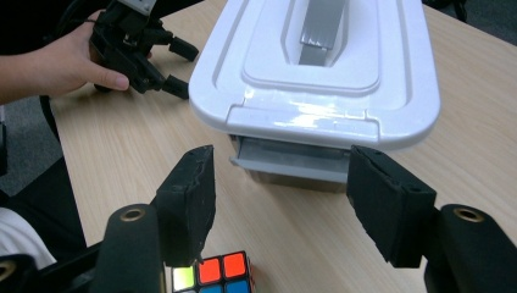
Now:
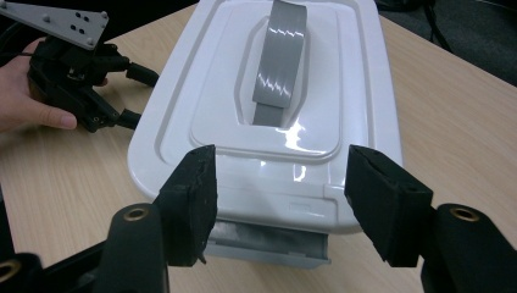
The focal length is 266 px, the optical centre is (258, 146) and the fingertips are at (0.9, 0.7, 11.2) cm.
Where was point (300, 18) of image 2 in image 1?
out of view
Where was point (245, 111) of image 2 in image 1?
[291, 54]
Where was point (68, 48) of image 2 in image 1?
[126, 14]
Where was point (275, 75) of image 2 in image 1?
[321, 20]
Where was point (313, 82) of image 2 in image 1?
[353, 31]
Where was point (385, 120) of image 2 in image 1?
[423, 60]
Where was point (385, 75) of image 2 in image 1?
[422, 26]
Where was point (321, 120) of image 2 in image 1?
[361, 60]
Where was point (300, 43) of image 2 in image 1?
out of view
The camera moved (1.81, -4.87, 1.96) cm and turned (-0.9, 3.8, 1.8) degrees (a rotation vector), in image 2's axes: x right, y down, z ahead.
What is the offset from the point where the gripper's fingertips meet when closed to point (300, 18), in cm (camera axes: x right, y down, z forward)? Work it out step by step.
Same point in image 1: out of view, so can't triangulate
Depth by eye ≈ 17.6 cm
Right of the camera = (x - centre x) * depth / focal length = (300 - 258) * 17.6 / 266 = 2.8 cm
Down from the camera = (y - centre y) * depth / focal length = (18 - 146) * 17.6 / 266 = -8.5 cm
Offset = (right, down, depth) - fingertips = (2.8, -8.5, 17.6) - (0.9, 0.7, 11.2) = (1.9, -9.2, 6.4) cm
Between the fingers? no
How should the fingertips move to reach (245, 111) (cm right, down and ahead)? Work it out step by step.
Same point in image 1: (291, 54)
Lens distortion: small
With the camera's turn undone = (291, 54) rotated by (0.9, -3.8, -1.8) degrees = (270, 49)
Shift in y = 49 - 111 = -62 px
Pixels from centre = 49 - 146 = -97 px
Depth = (focal length * move down - pixels from centre * move ahead) / shift = (266 * (-4.87) - (-97) * 1.96) / (-62) = (-1295.42 - (-190.12)) / (-62) = -1105.3 / (-62) = 17.8 cm
Right of the camera = (x - centre x) * depth / focal length = (245 - 258) * 17.8 / 266 = -0.9 cm
Down from the camera = (y - centre y) * depth / focal length = (111 - 146) * 17.8 / 266 = -2.3 cm
Offset = (right, down, depth) - fingertips = (-0.9, -2.3, 17.8) - (0.9, 0.7, 11.2) = (-1.8, -3.0, 6.6) cm
Between the fingers? no
